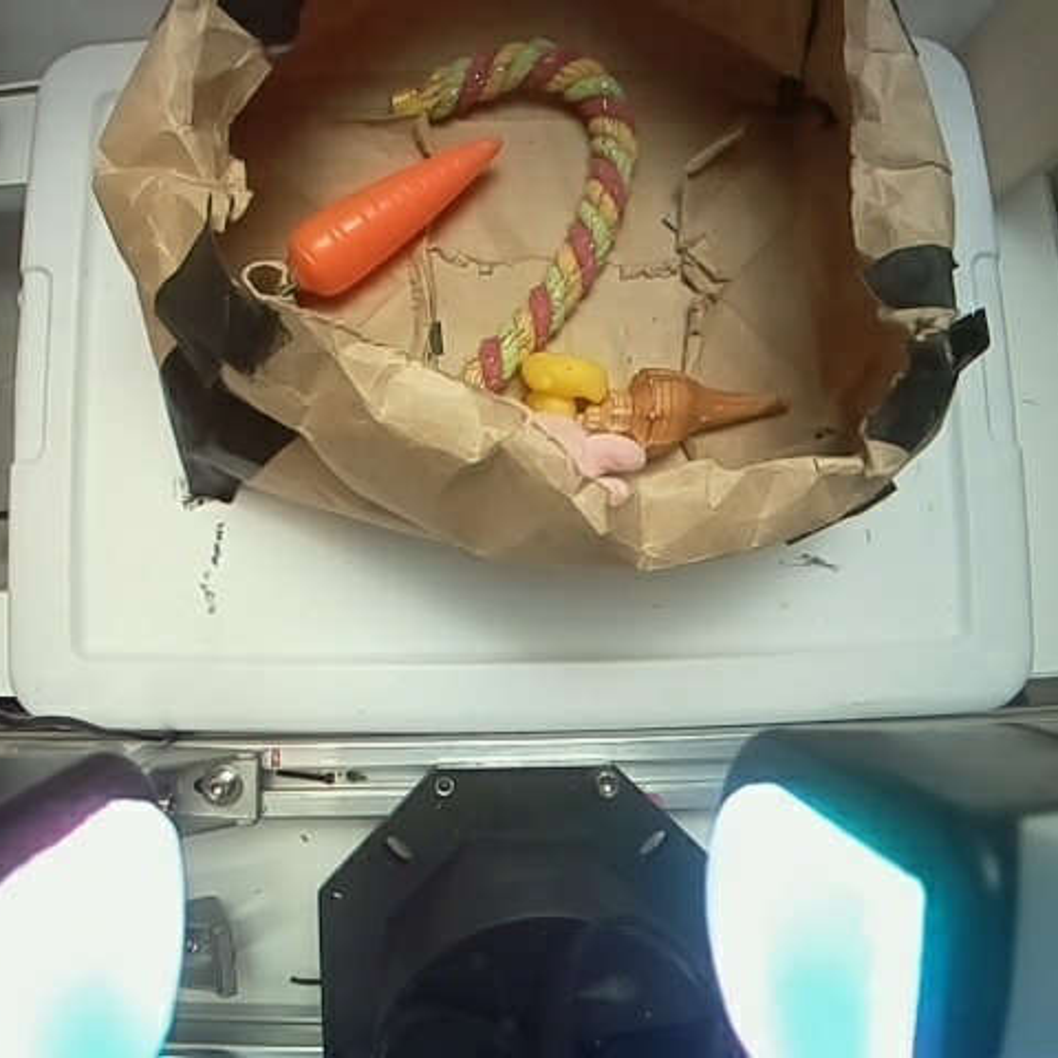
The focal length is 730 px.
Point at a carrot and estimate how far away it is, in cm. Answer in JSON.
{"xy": [358, 232], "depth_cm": 27.9}
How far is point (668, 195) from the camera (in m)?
0.299
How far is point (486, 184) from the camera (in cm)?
30.2
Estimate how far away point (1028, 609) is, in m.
0.289
